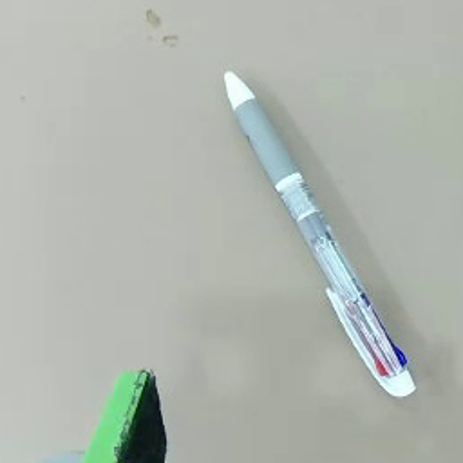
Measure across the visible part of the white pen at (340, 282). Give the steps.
Actual size ≈ 14.0 cm
Edges: (224, 77), (404, 395)
Size in the image = √((404 − 224)² + (395 − 77)²) = 365 px
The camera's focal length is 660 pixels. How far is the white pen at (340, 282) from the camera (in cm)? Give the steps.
Distance = focal length × actual size / size in the image = 660 × 14.0 / 365 = 25.3 cm
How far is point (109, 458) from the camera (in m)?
0.109
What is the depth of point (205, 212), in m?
0.257
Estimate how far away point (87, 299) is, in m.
0.260
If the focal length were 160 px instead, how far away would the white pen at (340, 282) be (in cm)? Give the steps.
Distance = focal length × actual size / size in the image = 160 × 14.0 / 365 = 6.1 cm
